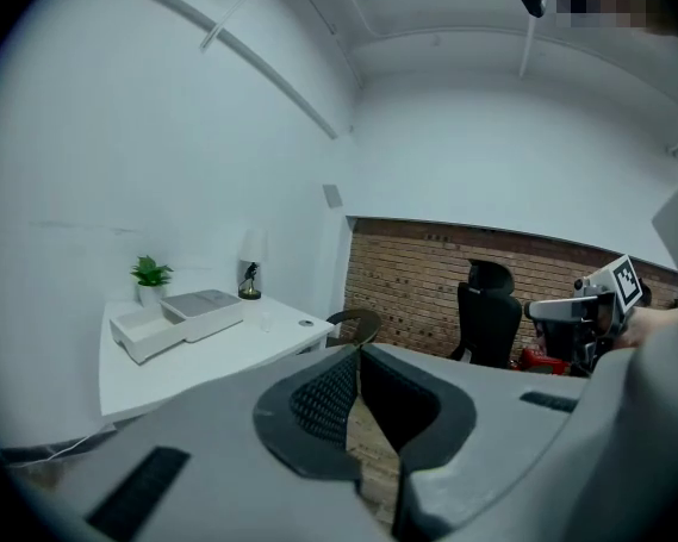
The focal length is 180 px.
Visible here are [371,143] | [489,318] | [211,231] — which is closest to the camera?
[489,318]

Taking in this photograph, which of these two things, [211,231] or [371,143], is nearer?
[211,231]

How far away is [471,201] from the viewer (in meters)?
1.091

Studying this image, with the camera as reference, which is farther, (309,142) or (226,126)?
(309,142)

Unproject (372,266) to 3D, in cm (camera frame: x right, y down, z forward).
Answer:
(31.3, -4.3, 167.4)

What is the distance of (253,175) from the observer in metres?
0.942

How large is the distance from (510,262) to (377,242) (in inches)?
46.03

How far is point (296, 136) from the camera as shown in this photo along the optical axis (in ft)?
3.647

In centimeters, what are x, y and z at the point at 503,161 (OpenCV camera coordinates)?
(126.7, -83.9, 92.4)

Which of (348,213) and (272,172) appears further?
(348,213)

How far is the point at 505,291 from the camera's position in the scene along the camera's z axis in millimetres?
649

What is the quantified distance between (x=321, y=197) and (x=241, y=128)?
0.848 metres

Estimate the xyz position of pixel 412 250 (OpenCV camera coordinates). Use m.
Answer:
(0.642, -0.173, 1.481)

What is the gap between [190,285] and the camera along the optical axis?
30.46 inches

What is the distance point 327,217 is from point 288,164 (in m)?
0.610

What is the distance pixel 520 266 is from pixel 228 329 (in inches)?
74.67

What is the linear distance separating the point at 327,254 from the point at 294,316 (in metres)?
0.876

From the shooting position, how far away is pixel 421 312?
1.458 meters

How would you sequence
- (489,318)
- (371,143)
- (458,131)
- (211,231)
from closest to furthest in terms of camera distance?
(489,318) → (211,231) → (458,131) → (371,143)

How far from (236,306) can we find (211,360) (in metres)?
0.252

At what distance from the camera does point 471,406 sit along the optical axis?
1.59 inches

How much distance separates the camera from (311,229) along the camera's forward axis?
149.7 centimetres

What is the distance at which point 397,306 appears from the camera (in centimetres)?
156.5
